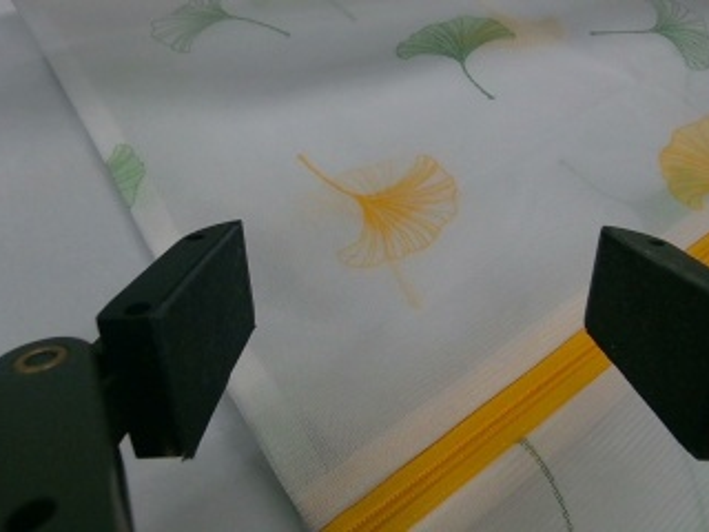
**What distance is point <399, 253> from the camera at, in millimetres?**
Somewhere near 158 millimetres.

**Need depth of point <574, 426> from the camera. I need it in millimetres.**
Roughly 125 millimetres.

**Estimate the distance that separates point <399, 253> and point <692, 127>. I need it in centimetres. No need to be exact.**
Just about 14 centimetres.

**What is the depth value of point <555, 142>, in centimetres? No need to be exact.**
Roughly 18 centimetres.

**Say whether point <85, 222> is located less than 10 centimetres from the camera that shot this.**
No.

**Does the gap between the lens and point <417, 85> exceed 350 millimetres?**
No.

